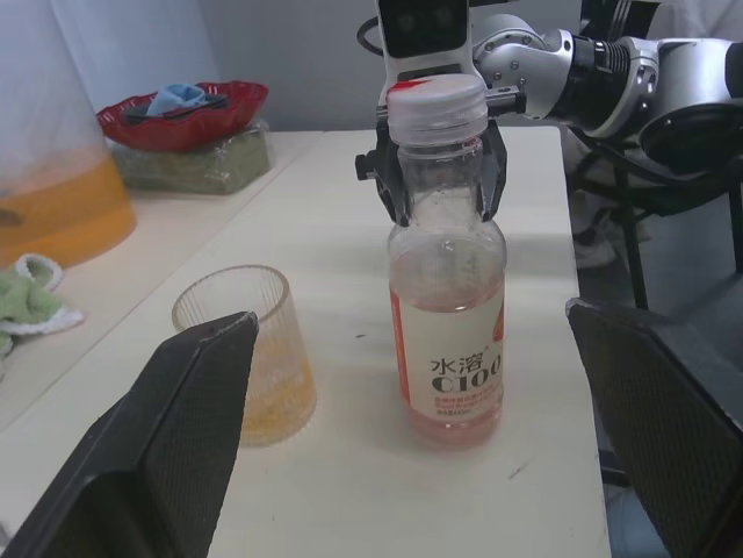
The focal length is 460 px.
Q: What would you say the width of the squat faceted square bottle is in mm? Answer in JSON.
A: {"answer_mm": 54}
Q: How wide is the cap from the gripper's point of view in mm? Answer in JSON.
A: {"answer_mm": 39}
Q: How far does the squat faceted square bottle located at (447, 260) sit from the cap located at (437, 109) in mm? Answer in JSON.
A: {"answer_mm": 65}
